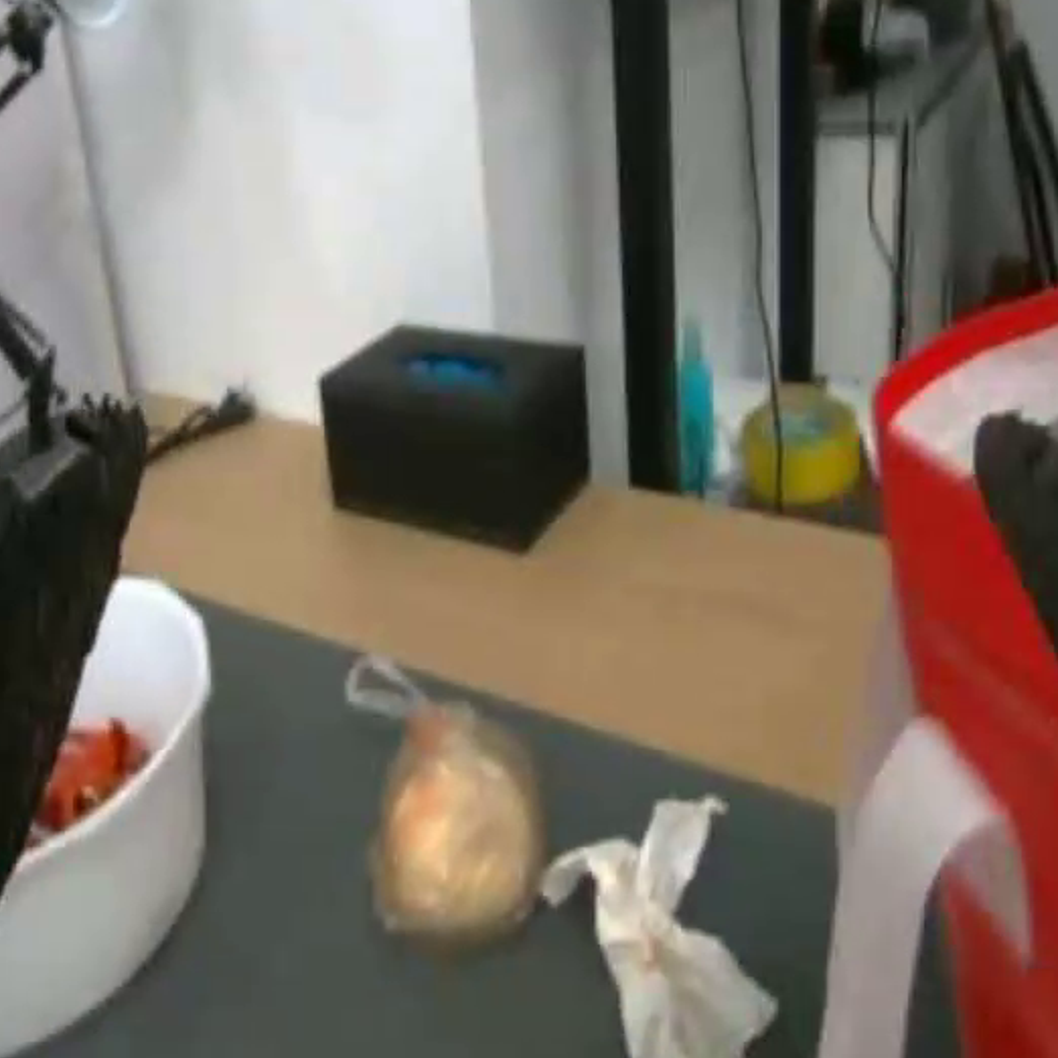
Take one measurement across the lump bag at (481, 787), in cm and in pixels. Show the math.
True size: about 8.1 cm
Opposite edges: (381, 801), (538, 780)
Apparent size = sqrt((538 - 381)^2 + (801 - 780)^2) = 158 px
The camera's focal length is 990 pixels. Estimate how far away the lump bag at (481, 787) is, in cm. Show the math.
Depth = focal length * true size / apparent size = 990 * 8.1 / 158 = 50.8 cm
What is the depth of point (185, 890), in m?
0.534
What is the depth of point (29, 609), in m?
0.101
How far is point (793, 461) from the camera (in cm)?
106.0
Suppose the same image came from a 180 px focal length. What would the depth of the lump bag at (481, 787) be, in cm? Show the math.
Depth = focal length * true size / apparent size = 180 * 8.1 / 158 = 9.2 cm
